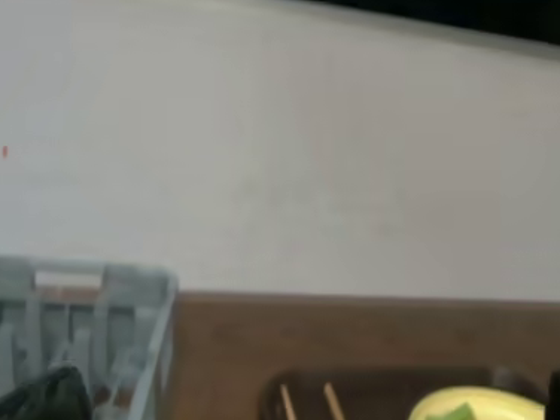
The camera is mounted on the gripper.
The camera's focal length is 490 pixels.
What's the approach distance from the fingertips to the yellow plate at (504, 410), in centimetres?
I'd say 27.3 centimetres.
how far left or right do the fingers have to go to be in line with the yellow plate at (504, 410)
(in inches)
Roughly 7.4 inches right.
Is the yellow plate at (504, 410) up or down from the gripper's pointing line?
Shift down.
